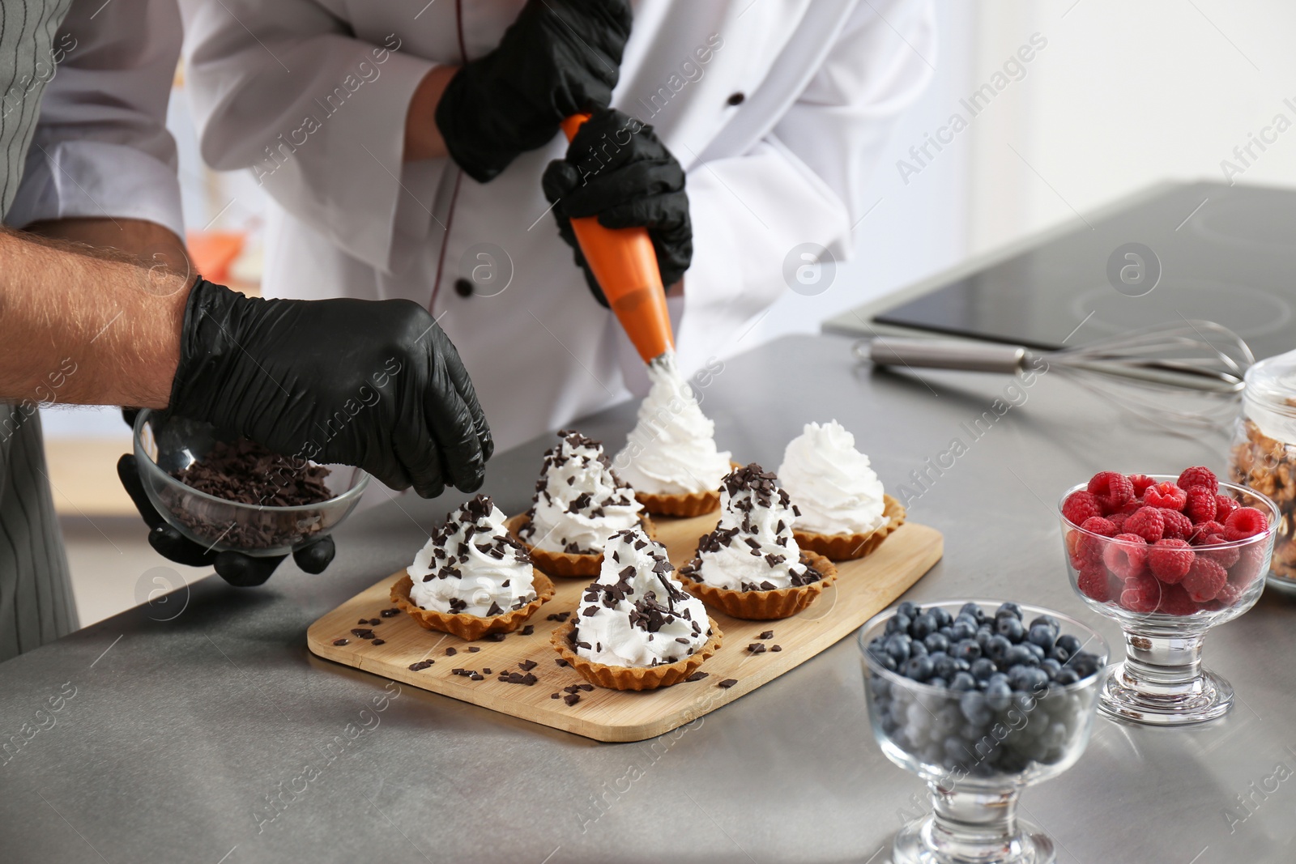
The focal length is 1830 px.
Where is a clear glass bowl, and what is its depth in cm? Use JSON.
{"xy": [1166, 617], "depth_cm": 85.5}
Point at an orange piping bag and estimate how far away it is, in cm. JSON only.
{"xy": [625, 274], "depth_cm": 111.3}
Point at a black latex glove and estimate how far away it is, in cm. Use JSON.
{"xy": [334, 385], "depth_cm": 90.4}
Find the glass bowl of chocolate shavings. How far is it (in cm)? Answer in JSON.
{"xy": [239, 486], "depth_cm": 95.6}
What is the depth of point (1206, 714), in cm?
85.6
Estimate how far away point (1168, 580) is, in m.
0.84
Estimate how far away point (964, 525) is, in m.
1.06
